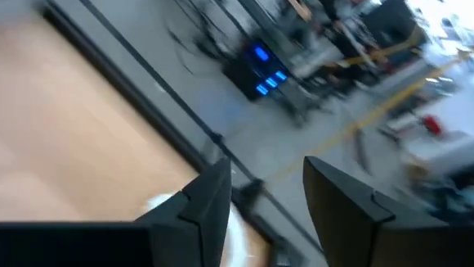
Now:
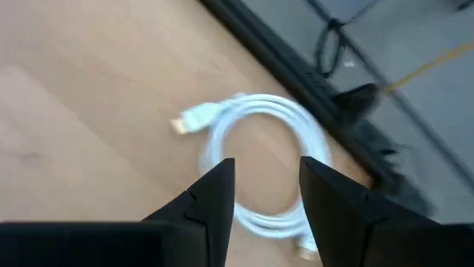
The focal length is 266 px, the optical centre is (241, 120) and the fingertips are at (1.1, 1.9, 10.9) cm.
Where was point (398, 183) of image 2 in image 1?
[283, 243]
